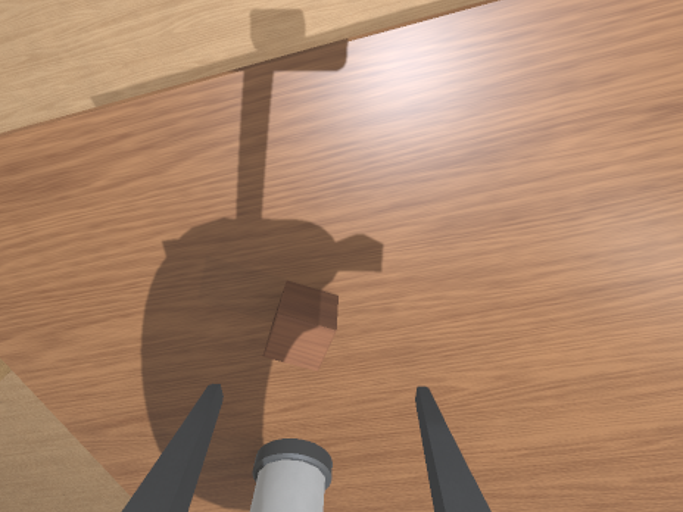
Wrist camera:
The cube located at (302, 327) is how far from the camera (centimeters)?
Looks like 26 cm.
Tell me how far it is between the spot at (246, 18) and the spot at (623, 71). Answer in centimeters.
96 cm
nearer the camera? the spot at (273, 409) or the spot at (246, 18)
The spot at (273, 409) is in front.
